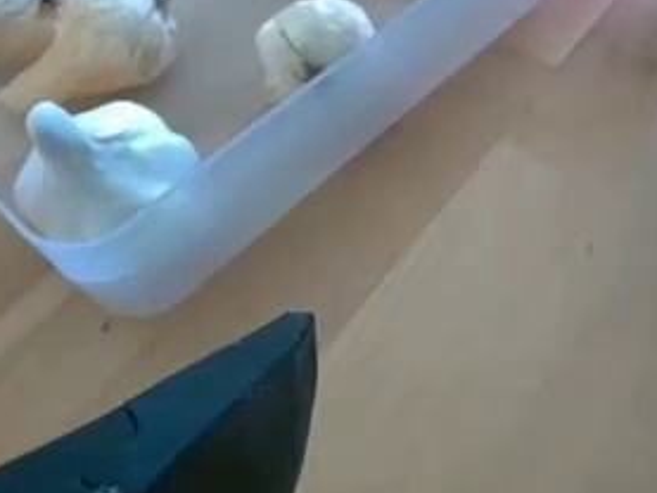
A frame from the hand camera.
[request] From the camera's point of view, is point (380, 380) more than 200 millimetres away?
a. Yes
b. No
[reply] a
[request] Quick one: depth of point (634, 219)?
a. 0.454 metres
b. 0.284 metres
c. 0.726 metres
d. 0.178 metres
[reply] b
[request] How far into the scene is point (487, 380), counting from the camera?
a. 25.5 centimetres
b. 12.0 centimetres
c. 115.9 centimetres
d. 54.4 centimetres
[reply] a
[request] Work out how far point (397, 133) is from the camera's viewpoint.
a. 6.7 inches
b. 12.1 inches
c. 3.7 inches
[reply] b
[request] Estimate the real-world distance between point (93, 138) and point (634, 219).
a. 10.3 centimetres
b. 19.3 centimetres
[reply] b
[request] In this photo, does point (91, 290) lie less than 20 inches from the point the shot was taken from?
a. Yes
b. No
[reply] a
